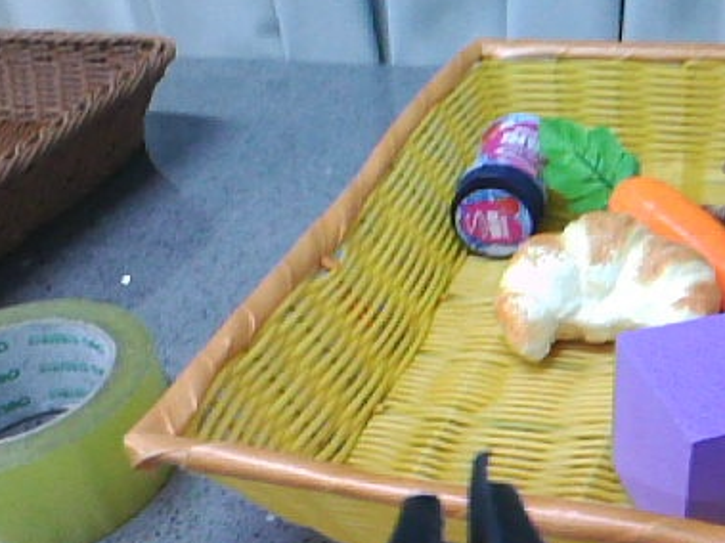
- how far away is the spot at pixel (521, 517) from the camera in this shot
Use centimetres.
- The spot at pixel (521, 517) sits 10.1 cm from the camera.
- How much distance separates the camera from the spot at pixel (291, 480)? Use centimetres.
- The distance from the camera to the spot at pixel (291, 480) is 27.9 cm.
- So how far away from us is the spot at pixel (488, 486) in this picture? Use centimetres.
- The spot at pixel (488, 486) is at a depth of 11.1 cm.
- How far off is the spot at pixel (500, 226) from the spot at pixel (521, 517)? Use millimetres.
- The Euclidean distance from the spot at pixel (521, 517) to the spot at pixel (500, 226) measures 384 mm.
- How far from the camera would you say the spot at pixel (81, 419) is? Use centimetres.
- The z-distance from the camera to the spot at pixel (81, 419) is 35.6 cm.
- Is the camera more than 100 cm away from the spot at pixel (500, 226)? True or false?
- false
